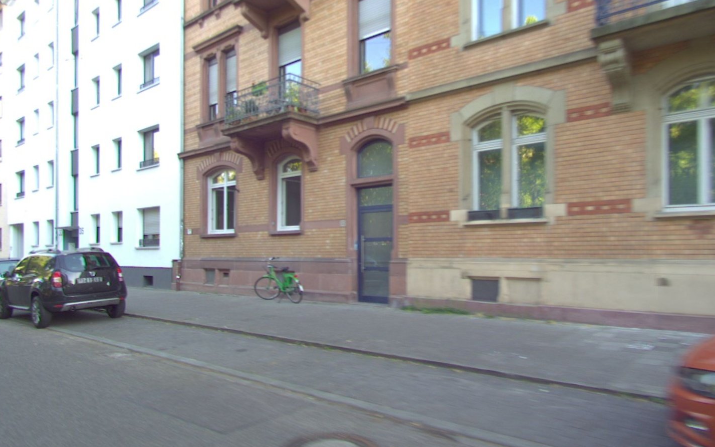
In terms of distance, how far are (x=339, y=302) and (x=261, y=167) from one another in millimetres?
4784

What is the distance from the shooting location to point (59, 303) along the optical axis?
10.3m

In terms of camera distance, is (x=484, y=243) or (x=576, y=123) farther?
(x=484, y=243)

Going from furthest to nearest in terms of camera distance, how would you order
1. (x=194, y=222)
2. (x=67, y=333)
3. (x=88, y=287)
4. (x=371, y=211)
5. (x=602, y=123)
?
1. (x=194, y=222)
2. (x=371, y=211)
3. (x=88, y=287)
4. (x=67, y=333)
5. (x=602, y=123)

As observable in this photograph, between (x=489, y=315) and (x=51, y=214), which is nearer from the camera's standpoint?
(x=489, y=315)

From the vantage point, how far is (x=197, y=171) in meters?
16.9

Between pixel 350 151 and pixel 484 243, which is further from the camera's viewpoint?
pixel 350 151

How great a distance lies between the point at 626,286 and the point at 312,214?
24.8ft

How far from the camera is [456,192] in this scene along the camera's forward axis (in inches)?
415

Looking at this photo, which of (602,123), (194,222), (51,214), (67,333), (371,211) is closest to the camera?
(602,123)

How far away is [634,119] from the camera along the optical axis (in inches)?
335

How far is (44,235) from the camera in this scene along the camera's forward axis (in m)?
25.6

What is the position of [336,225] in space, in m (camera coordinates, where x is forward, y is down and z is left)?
(12.67, 0.05, 0.52)

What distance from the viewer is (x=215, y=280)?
15853mm

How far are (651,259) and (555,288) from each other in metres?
1.58

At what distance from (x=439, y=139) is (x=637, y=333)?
5286 mm

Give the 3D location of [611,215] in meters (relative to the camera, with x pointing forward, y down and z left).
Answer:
(8.64, -0.13, -4.32)

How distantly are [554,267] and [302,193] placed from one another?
687 cm

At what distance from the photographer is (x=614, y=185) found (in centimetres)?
863

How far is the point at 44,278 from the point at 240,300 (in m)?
4.89

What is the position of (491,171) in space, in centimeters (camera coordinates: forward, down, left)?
(1088, -108, -288)

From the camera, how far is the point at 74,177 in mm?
24424

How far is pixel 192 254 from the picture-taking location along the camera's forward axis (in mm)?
16905
